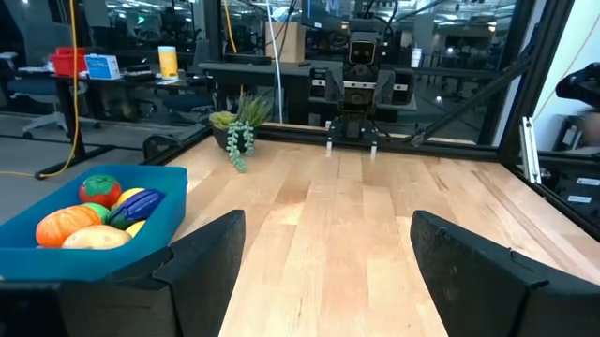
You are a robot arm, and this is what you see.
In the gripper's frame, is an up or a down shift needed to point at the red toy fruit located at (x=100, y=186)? Down.
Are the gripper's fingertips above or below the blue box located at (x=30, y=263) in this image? Above.
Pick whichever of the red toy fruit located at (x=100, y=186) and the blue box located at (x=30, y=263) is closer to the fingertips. The blue box.
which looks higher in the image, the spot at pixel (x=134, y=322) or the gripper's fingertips The gripper's fingertips.
